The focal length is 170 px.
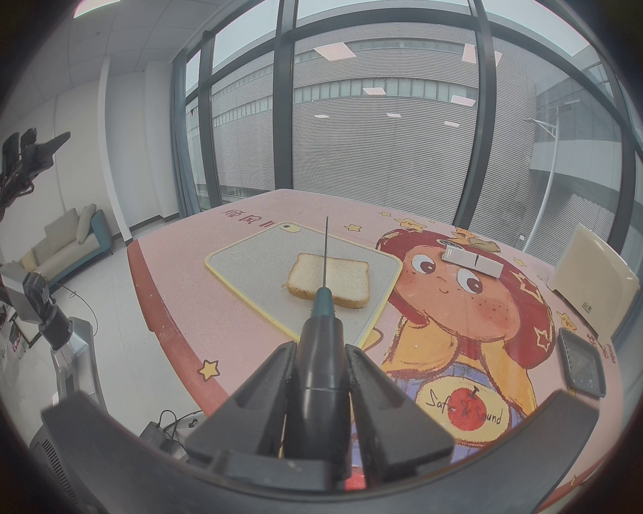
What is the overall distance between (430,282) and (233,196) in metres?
2.538

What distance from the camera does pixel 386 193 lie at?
1.203 m

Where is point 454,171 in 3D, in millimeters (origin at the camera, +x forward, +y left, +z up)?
(878, -866, 551)

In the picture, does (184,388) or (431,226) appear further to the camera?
(431,226)

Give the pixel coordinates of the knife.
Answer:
[326,255]

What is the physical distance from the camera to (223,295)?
7.55 inches

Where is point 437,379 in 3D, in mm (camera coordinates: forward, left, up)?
(113, -102, -107)

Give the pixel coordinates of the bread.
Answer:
(329, 280)

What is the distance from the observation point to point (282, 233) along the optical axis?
0.336 meters

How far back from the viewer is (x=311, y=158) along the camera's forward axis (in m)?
1.390

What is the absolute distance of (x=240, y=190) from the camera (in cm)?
205.3

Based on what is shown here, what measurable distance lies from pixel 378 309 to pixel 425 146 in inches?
48.55

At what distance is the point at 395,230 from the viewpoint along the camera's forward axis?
1.223 ft

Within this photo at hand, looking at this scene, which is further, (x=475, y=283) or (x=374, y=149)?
(x=374, y=149)

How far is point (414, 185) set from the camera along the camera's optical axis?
1.071 meters

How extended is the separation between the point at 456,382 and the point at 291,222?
380 millimetres

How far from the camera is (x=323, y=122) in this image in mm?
1182

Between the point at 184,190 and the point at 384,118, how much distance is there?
304.2 centimetres

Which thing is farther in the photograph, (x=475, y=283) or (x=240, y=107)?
(x=240, y=107)
